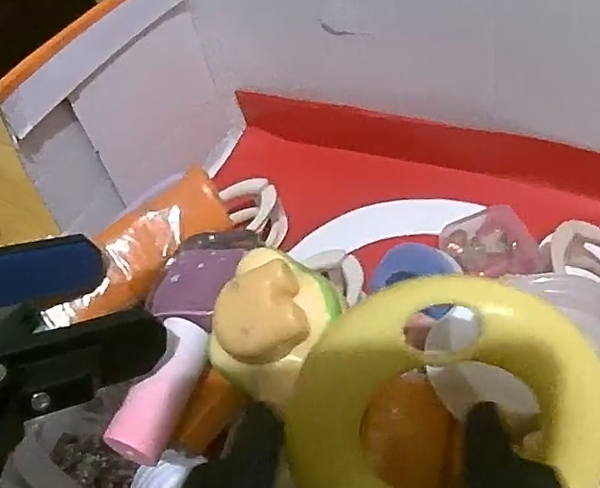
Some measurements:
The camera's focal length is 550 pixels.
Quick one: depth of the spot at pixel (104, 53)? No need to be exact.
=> 8 in
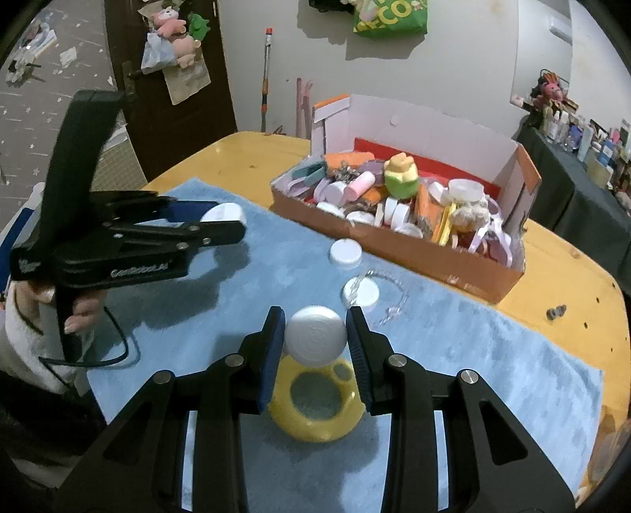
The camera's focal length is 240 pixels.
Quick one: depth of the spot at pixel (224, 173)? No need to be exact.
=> 16 in
